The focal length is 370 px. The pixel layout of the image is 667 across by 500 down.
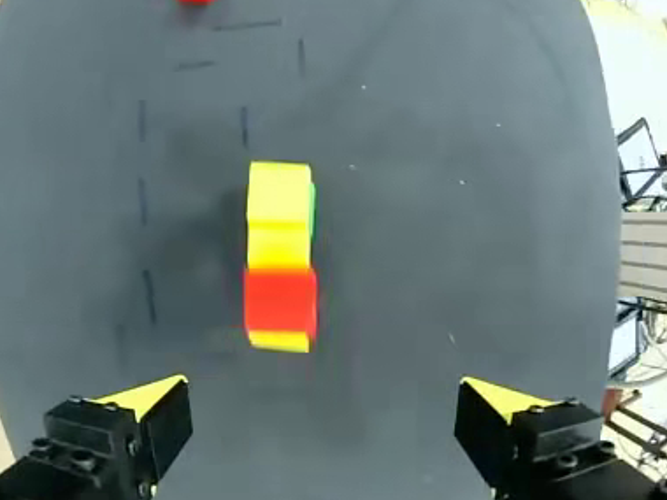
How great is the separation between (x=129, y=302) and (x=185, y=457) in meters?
0.146

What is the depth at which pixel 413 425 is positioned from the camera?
0.973ft

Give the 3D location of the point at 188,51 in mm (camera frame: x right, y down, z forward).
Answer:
(-116, -161, 252)

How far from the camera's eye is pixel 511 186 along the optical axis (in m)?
0.294

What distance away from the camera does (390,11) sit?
0.271 metres

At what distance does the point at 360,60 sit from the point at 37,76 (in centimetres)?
29.9

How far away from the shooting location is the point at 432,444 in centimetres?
30.1

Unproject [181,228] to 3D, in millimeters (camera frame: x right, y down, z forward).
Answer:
(-114, -16, 261)

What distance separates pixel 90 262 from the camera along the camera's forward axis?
252 mm

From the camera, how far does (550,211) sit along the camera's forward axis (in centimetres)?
30.1

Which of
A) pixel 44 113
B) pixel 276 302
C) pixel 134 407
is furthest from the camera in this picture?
pixel 44 113

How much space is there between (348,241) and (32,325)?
11.49 inches

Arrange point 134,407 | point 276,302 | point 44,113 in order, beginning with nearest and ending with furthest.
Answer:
point 134,407 → point 276,302 → point 44,113

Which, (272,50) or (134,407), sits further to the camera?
(272,50)

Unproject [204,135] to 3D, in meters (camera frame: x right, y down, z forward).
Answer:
(-0.097, -0.087, 0.259)

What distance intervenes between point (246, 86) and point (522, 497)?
0.956 ft

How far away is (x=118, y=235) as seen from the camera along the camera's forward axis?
254mm

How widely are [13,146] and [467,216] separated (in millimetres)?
412

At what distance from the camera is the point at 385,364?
0.947 ft

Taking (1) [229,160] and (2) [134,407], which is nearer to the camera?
(2) [134,407]

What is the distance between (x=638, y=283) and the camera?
52.1 cm

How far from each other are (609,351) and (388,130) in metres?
0.349

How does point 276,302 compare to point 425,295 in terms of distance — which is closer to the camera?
point 276,302
